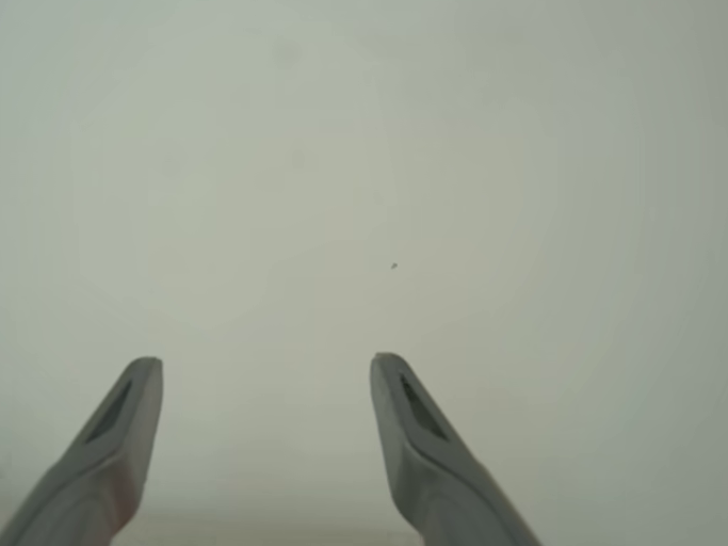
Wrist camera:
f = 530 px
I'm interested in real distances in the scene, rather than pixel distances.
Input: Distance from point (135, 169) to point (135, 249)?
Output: About 7.5 cm
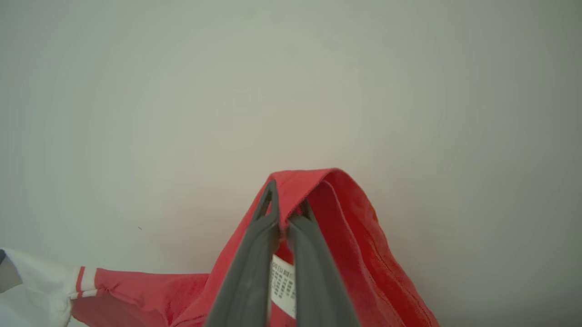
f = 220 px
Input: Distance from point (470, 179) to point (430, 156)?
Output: About 5.0 cm
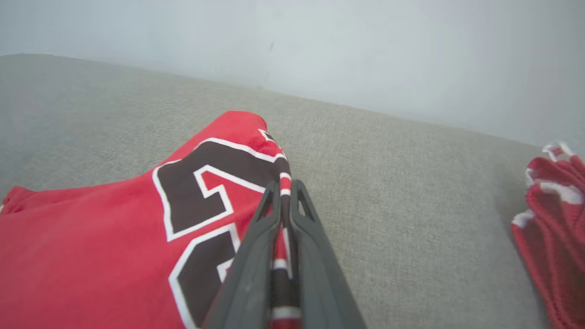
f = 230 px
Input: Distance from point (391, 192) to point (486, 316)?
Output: About 10.3 cm
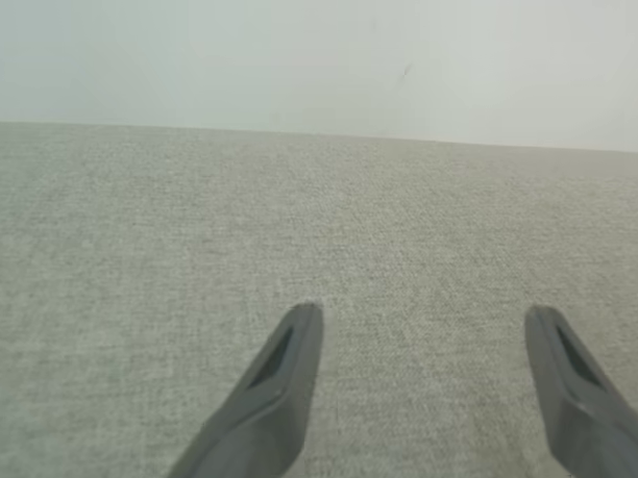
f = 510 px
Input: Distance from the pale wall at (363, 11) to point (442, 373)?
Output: About 41.0 cm
